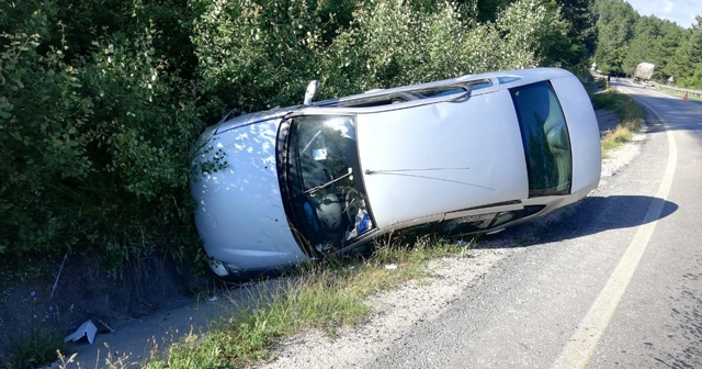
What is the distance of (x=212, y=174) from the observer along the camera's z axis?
6.20 m

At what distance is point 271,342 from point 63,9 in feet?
15.5

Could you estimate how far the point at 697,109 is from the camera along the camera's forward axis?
3094 centimetres

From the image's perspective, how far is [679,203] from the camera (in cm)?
790

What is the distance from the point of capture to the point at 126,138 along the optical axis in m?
5.52

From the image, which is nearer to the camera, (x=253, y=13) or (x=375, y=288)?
(x=375, y=288)

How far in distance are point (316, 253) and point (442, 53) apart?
21.9 feet

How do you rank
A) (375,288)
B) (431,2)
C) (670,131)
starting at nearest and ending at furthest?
(375,288) < (431,2) < (670,131)

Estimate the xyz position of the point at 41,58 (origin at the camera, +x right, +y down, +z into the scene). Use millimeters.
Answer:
(-2647, -1073, 4641)

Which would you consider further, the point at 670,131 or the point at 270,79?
the point at 670,131

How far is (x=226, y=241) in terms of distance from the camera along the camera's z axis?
20.2 ft

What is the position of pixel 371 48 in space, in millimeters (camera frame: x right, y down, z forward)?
(383, -2554, 10242)

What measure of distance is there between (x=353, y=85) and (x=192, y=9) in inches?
112

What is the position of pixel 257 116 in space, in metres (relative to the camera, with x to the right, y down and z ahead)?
(-1.12, -0.81, 6.48)

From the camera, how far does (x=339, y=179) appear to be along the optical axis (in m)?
5.73

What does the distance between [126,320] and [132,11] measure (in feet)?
13.5

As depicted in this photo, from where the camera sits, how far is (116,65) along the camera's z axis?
5.57 metres

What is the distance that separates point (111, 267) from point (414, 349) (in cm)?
375

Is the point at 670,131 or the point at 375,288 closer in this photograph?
the point at 375,288

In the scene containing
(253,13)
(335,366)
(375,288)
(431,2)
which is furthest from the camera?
(431,2)

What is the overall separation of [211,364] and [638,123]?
20752mm

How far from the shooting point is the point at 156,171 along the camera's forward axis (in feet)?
18.6

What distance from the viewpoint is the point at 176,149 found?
6.23m
